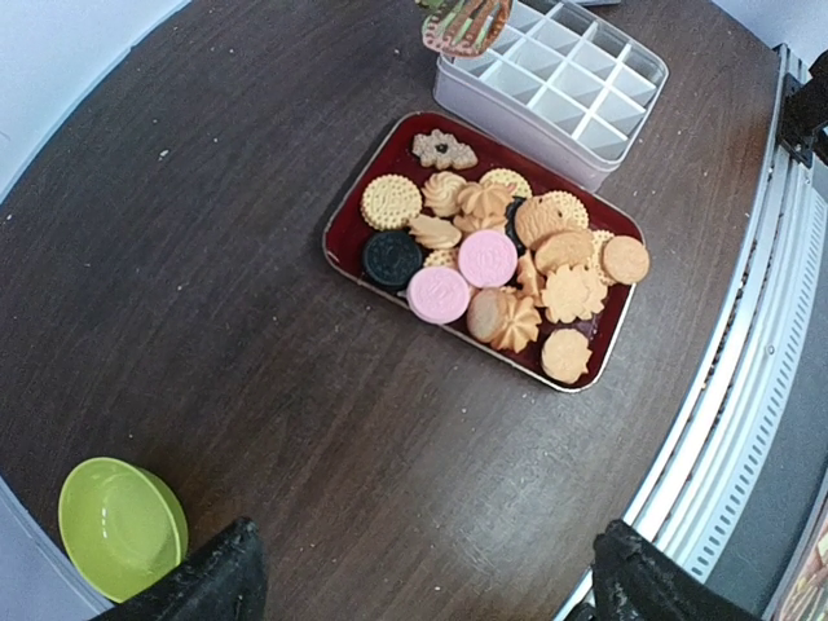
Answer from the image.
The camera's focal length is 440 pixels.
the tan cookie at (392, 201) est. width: 0.047 m
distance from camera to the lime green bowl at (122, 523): 0.267 m
